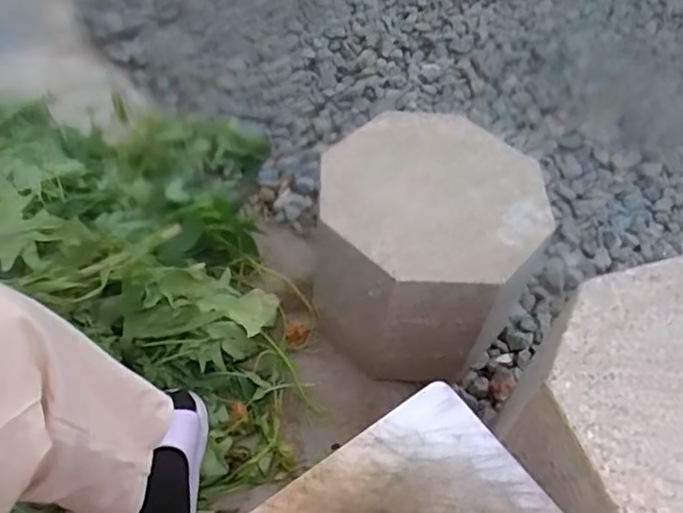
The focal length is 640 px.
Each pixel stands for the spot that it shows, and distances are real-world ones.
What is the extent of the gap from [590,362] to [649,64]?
3.876ft

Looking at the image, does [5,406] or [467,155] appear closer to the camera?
[5,406]

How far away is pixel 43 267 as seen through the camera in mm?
764

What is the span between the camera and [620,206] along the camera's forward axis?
1168 millimetres

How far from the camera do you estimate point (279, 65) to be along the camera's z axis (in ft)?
4.518

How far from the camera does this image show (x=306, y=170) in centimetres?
118.0

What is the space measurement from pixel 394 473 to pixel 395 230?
1.073 ft

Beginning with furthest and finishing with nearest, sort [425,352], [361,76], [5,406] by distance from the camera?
[361,76]
[425,352]
[5,406]

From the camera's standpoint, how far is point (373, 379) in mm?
908

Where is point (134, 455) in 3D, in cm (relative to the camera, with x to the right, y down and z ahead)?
(-19.8, 19.0, 61.3)

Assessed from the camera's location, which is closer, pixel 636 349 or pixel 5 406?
pixel 5 406

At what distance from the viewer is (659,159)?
1235mm

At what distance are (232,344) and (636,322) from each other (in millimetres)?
533

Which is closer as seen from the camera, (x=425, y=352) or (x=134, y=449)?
(x=134, y=449)

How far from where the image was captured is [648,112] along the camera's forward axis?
1.330 meters

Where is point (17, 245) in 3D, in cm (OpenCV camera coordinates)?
(-39.7, -1.3, 78.4)

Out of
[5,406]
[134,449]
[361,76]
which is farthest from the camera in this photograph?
[361,76]

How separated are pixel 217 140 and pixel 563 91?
0.762m

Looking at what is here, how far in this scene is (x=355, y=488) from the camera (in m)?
0.498

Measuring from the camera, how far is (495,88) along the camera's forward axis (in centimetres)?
138.7

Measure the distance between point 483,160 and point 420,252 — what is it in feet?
0.649

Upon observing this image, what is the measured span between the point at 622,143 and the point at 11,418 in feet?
3.894

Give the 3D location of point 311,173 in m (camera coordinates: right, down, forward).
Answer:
(-0.055, -0.151, 1.173)
